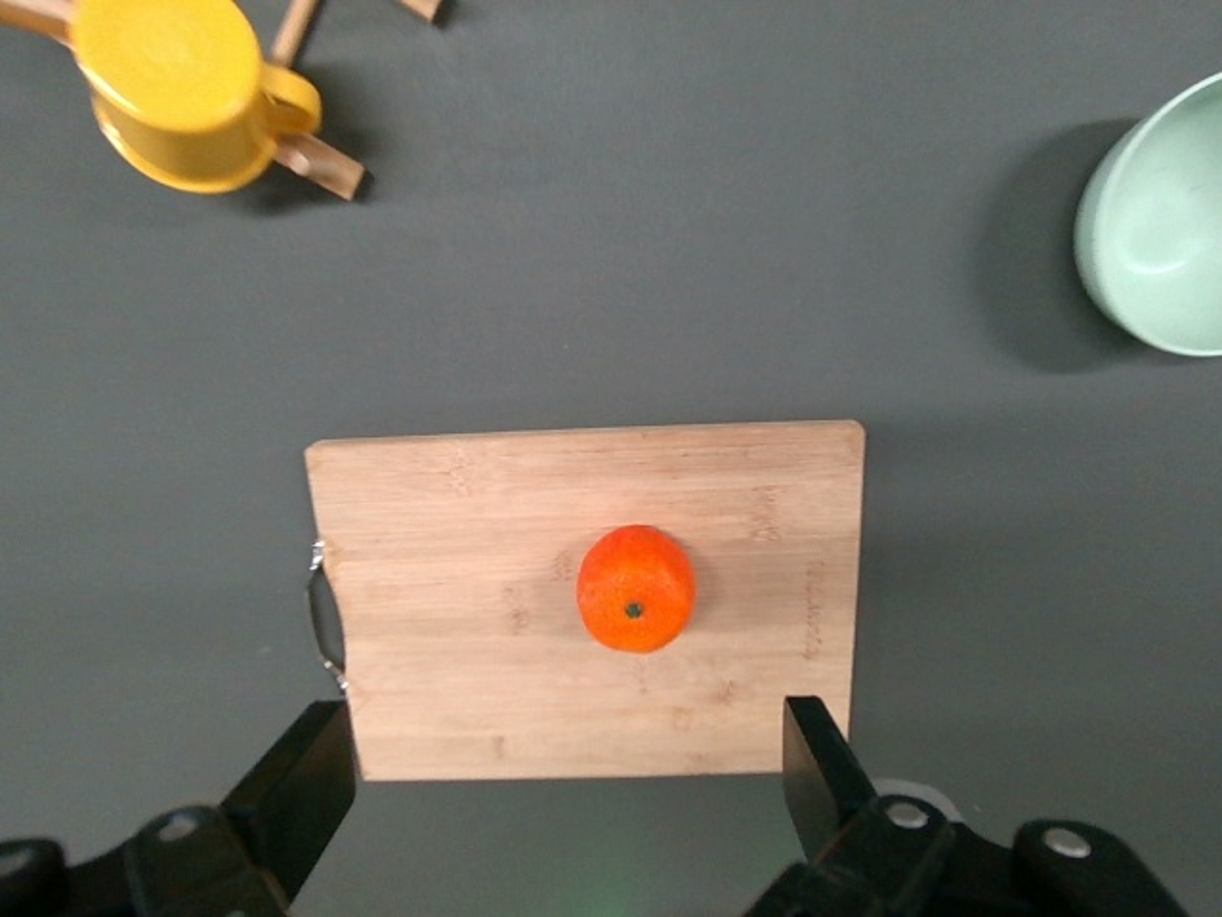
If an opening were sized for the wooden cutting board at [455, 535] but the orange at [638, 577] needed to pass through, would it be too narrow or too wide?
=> too wide
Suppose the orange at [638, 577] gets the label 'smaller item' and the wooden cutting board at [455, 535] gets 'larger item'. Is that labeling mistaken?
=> no
